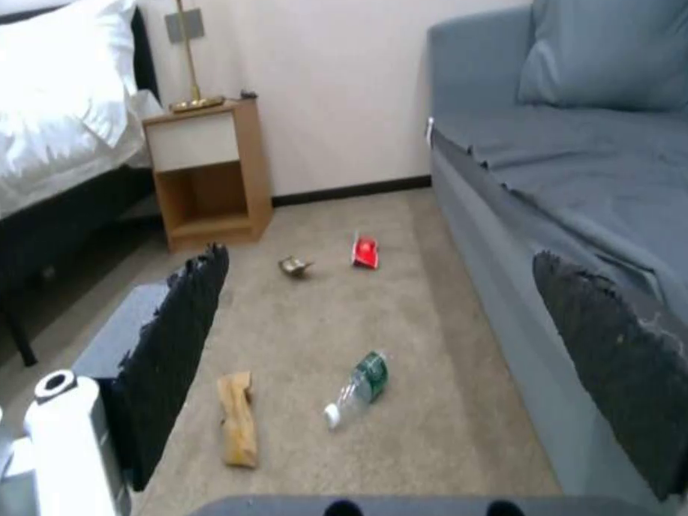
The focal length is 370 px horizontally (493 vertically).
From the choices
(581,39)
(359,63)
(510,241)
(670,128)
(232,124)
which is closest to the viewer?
(510,241)

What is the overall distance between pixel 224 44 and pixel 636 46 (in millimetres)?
1639

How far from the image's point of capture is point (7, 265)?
99.2 cm

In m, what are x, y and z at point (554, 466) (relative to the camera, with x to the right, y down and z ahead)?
(0.356, 0.266, 0.607)

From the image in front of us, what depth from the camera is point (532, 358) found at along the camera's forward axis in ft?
2.10

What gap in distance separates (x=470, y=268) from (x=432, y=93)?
829 mm

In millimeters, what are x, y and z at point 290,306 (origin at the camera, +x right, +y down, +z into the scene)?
(-166, 114, 1145)

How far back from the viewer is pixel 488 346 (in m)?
0.88

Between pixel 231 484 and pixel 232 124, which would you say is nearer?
pixel 231 484

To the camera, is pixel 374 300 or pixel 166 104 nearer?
pixel 374 300

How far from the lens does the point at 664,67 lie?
100.2 cm

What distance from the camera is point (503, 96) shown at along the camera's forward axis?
158.5cm

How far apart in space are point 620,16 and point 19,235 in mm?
1824

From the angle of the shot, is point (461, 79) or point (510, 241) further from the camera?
point (461, 79)

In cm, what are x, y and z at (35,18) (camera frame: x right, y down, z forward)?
(-141.6, -82.7, 168.3)

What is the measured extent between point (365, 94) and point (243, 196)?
719mm

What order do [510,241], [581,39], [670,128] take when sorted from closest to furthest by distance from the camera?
[510,241], [670,128], [581,39]

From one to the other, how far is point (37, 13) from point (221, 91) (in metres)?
0.85

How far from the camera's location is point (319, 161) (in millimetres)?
1889

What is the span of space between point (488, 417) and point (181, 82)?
1.79m

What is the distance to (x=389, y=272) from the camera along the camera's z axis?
1.24 metres

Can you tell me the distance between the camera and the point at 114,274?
1.53m

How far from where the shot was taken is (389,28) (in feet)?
5.59
